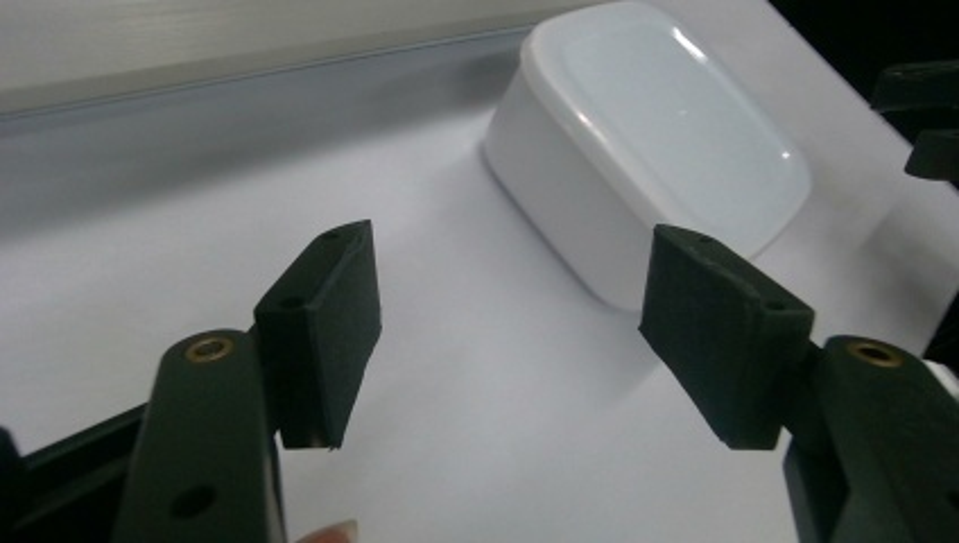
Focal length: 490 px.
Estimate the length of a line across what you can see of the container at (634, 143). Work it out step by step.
Real size: about 11.7 cm
Edge pixels: (543, 234), (722, 72)
Apparent size = sqrt((722 - 543)^2 + (234 - 72)^2) = 241 px
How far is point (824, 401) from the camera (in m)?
0.067
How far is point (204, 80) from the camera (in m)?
0.193
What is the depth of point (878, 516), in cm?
5.0
